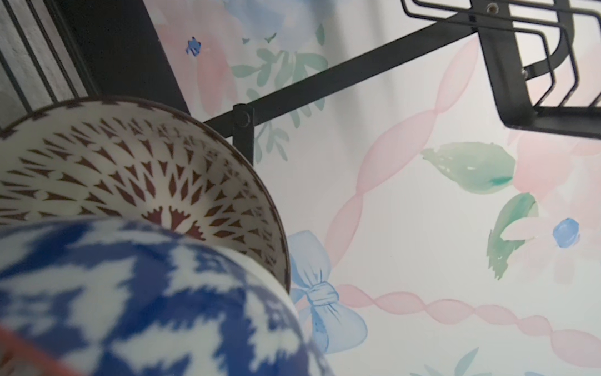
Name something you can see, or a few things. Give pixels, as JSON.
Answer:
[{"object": "white-black patterned bowl", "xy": [114, 171]}]

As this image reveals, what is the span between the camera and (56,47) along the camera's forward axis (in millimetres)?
227

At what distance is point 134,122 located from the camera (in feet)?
0.466

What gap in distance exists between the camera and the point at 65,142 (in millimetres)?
144

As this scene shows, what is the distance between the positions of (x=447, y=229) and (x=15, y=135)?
324mm

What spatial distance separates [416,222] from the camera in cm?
35.0

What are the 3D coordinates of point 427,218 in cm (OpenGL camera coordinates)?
(12.4, -2.9, -34.8)

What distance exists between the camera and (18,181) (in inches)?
5.70

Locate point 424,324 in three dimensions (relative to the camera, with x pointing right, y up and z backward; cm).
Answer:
(13.4, -13.9, -38.4)

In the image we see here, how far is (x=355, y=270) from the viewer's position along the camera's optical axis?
14.46 inches

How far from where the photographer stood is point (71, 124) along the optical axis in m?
0.141

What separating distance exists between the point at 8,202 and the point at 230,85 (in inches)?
7.77

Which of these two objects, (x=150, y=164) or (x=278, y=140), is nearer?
(x=150, y=164)

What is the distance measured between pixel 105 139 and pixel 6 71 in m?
0.100

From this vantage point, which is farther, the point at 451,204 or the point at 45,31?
the point at 451,204

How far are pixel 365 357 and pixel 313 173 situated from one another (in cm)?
20.6

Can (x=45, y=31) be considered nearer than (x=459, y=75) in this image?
Yes

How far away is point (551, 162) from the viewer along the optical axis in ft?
1.069
